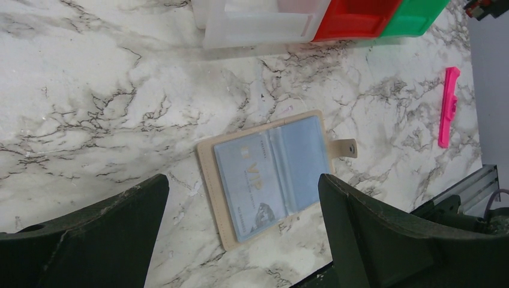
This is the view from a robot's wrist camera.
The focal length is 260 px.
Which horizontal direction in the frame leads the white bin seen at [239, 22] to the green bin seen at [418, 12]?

right

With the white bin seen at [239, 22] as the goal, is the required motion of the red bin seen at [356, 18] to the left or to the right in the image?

left

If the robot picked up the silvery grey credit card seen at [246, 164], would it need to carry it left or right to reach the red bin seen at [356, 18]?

right

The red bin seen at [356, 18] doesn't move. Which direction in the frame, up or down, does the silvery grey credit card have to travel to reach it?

up

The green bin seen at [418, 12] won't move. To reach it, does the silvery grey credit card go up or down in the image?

up

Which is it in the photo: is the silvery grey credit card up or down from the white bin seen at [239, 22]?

down

